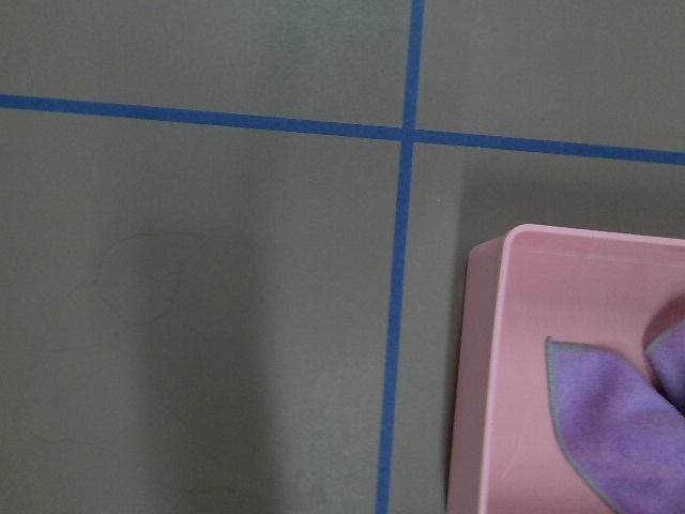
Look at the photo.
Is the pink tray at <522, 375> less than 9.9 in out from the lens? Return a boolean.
False
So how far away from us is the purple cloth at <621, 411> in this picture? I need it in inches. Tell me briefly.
Depth: 14.4 in.
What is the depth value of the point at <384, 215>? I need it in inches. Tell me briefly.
Roughly 15.2 in.
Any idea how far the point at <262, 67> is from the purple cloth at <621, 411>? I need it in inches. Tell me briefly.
Roughly 14.8 in.
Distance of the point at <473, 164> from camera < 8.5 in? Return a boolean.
False
